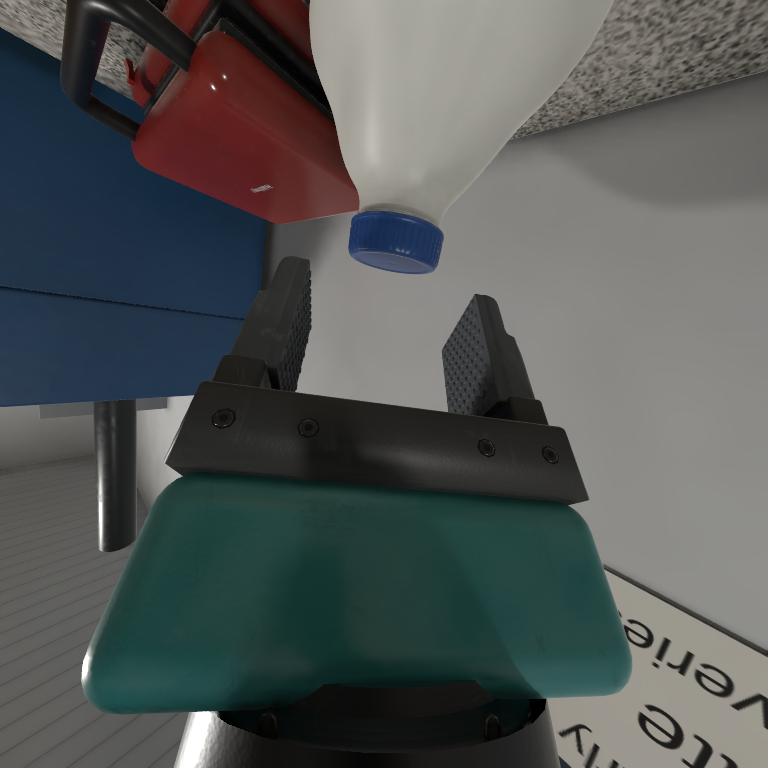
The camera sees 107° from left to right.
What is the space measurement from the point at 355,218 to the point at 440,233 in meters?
0.035

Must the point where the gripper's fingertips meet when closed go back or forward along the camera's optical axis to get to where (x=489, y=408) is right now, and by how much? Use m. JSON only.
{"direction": "back", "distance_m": 0.034}

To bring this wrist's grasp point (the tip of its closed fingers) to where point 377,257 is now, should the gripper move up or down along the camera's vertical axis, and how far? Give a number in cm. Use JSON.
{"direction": "up", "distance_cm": 2.2}

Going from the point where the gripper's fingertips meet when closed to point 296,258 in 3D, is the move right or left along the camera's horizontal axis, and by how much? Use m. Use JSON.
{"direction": "left", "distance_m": 0.033}

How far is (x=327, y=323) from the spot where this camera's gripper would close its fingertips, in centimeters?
55.6

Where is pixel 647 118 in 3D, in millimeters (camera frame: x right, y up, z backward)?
(282, 284, -301)

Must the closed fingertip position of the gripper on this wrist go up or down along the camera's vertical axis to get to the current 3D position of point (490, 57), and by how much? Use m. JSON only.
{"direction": "up", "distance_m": 0.062}

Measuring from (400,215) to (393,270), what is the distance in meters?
0.039

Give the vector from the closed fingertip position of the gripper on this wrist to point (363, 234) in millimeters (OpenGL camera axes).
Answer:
(-9, 27, 16)

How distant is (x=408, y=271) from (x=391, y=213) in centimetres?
3.6

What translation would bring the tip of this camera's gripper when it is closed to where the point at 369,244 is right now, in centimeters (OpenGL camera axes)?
(-0.7, 2.2, 1.6)

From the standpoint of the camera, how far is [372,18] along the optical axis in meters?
0.077

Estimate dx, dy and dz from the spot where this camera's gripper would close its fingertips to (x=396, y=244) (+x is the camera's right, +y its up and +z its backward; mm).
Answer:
(4, 21, 19)

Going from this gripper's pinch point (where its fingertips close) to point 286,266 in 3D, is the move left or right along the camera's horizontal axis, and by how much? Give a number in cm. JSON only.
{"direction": "left", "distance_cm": 3.6}

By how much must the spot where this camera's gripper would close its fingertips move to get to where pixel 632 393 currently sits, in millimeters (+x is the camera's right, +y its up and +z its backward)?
(280, -43, -190)

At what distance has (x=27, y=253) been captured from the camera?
19.45 inches

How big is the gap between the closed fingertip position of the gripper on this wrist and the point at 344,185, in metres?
0.295

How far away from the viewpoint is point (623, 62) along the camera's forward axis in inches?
10.25

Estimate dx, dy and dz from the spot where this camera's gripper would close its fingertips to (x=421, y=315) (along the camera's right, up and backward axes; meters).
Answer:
(0.065, 0.087, -0.364)

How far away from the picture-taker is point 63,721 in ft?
3.345
